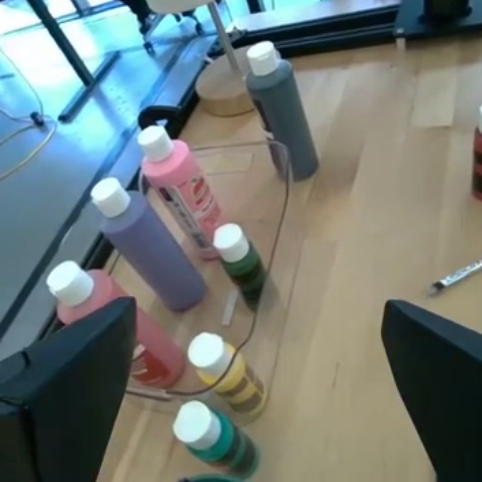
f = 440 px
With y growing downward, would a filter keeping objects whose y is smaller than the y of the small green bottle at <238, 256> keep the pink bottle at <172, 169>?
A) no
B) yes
B
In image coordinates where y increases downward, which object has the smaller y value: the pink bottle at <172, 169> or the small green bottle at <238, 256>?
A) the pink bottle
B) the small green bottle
A
